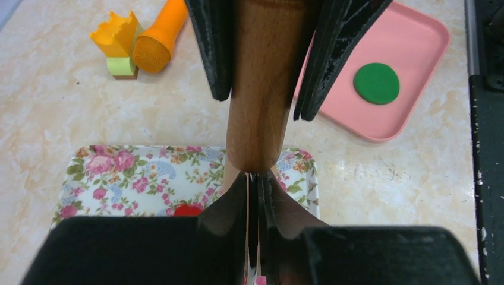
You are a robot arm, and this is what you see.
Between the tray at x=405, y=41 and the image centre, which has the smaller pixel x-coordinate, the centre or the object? the centre
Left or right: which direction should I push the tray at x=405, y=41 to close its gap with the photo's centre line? left
